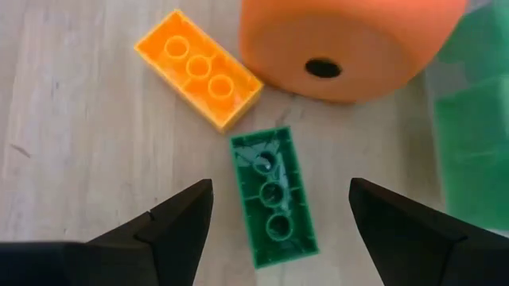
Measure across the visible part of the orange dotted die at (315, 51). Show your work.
Physical size ~ 8.2 cm
Edge pixels: (241, 51), (437, 51)
Size in pixels = 437 - 241 = 196 px
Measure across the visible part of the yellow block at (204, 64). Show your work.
Physical size ~ 3.3 cm
Edge pixels: (178, 91), (221, 47)
Size in pixels = sqrt((221 - 178)**2 + (91 - 47)**2) = 62 px
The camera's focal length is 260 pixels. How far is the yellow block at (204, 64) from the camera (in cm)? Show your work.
Distance from the camera = focal length * physical size / size in pixels = 260 * 3.3 / 62 = 13.8 cm
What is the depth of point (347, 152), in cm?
15.6
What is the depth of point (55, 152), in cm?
14.3
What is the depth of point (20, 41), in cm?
15.4
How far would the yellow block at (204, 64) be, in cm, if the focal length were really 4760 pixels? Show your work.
Distance from the camera = focal length * physical size / size in pixels = 4760 * 3.3 / 62 = 253.4 cm
